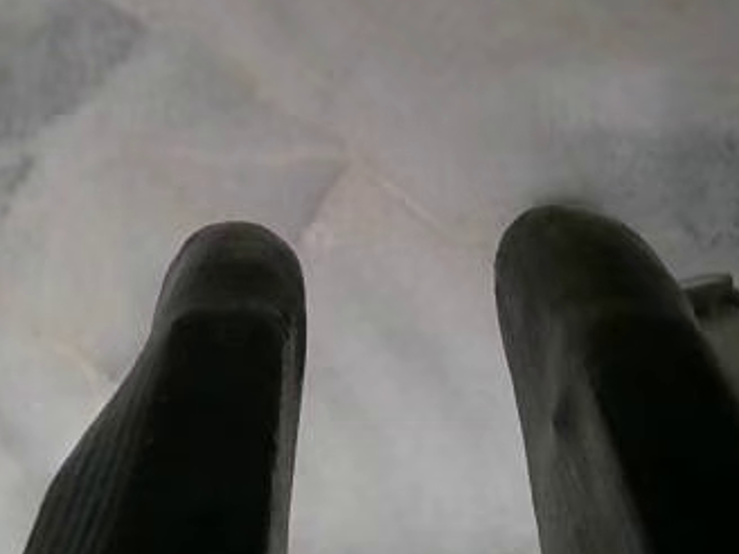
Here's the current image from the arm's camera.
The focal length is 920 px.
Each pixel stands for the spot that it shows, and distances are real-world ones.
how far away is the spot at pixel (381, 185) from the spot at pixel (345, 219)
0.03 metres

Estimate the camera's range to the spot at pixel (7, 1).
0.67 metres

What distance separates the spot at pixel (535, 7) from the camera?
0.61 metres

Find the depth of the spot at pixel (113, 118).
0.65 metres

The spot at pixel (7, 1) and the spot at pixel (66, 43): distance?
0.06 metres

I'd like the distance from the camera to the spot at pixel (66, 43).
0.65 metres

How far away from the viewer does the spot at pixel (224, 109) sit?
0.64 metres

